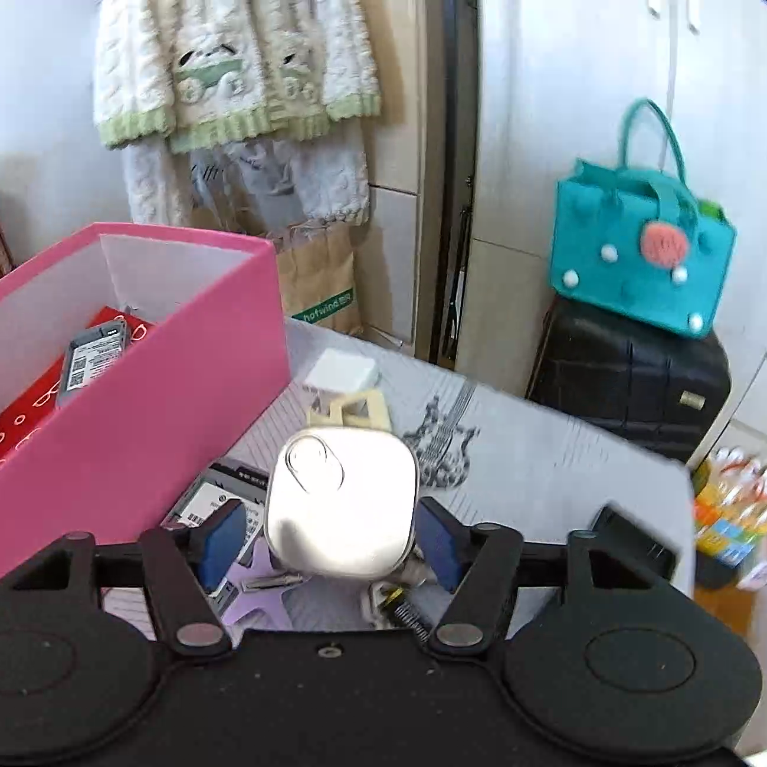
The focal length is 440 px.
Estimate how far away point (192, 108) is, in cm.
60.1
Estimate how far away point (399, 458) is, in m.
0.208
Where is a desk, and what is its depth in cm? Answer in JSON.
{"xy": [543, 461], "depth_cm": 26.4}
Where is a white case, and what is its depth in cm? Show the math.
Pixel: (342, 508)
Opposite edges: (333, 577), (349, 428)
Size in the image = sqrt((349 - 333)^2 + (577 - 428)^2) = 150 px
Actual size: about 7.3 cm
Depth = focal length * actual size / size in the image = 440 * 7.3 / 150 = 21.4 cm
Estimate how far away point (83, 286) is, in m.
0.339
